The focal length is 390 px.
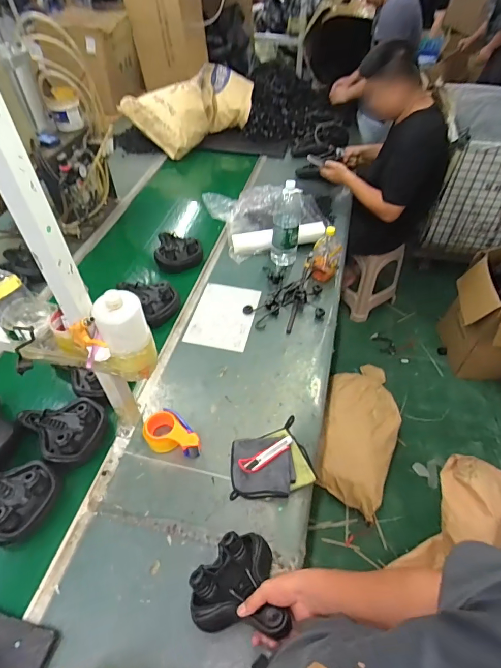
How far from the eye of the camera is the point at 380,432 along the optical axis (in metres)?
1.66

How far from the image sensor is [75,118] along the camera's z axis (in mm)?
1503

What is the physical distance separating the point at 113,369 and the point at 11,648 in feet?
1.83

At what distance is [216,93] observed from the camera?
2.21 meters

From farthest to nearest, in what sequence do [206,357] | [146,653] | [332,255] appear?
[332,255], [206,357], [146,653]

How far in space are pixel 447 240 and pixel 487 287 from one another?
31.95 inches

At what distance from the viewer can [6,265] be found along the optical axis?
4.947 feet

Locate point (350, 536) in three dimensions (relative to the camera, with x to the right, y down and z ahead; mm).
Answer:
(397, 804, 1539)

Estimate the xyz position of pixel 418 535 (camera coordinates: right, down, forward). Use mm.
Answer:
(703, 844, 1623)

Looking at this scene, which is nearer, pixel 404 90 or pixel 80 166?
pixel 80 166

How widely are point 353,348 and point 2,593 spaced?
1.88 m

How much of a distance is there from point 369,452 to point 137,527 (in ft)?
3.34

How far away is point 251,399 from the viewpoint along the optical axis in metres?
1.14

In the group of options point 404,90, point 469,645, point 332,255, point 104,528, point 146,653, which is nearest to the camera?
point 469,645

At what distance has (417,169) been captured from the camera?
1672mm

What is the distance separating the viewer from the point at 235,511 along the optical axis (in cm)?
92.7

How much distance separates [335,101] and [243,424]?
2.18 m

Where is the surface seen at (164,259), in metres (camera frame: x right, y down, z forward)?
(-0.335, -0.290, 1.507)

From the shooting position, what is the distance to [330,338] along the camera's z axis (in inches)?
50.71

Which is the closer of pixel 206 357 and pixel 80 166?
pixel 206 357

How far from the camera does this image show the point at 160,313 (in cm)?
132.2

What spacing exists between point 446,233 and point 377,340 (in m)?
0.89

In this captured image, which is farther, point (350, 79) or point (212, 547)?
point (350, 79)
